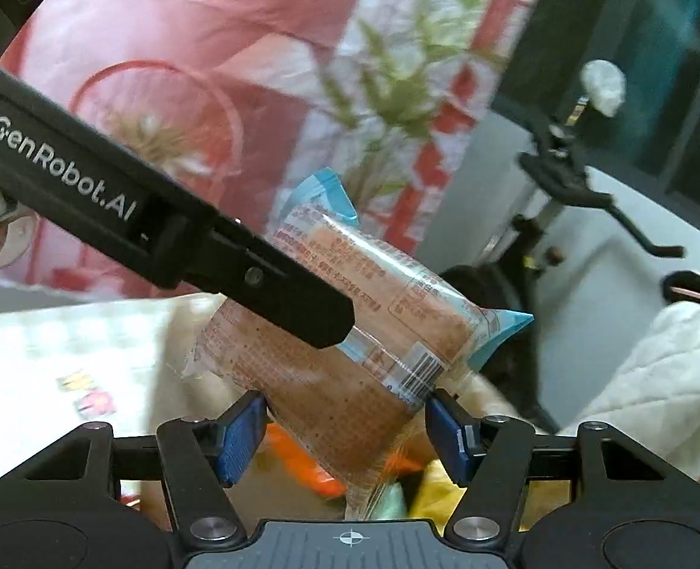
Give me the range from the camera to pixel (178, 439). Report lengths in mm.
84 mm
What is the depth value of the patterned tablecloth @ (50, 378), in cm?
43.0 cm
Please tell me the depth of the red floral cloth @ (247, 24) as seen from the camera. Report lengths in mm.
788 mm
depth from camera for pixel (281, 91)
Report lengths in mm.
886 mm
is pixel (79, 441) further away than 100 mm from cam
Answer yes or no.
No
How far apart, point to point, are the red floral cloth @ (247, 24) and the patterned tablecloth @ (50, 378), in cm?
74.5 cm
